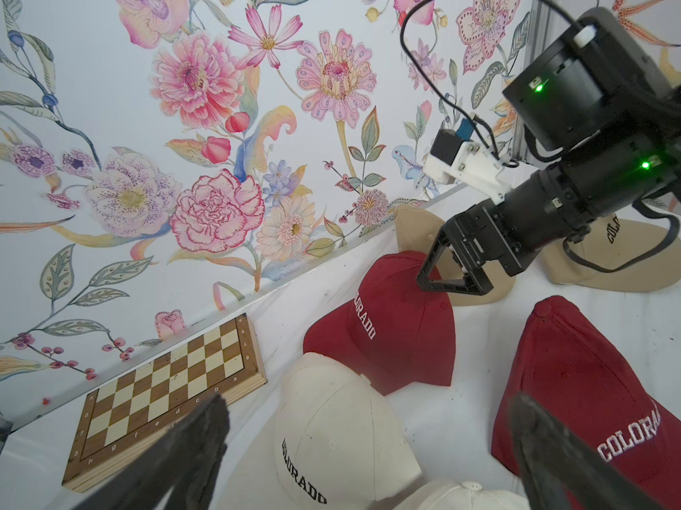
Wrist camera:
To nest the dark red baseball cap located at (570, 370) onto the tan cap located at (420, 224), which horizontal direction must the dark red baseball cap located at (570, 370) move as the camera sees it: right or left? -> Left.
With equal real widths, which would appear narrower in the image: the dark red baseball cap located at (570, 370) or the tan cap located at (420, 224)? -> The tan cap.
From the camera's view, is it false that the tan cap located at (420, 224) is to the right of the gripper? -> No.
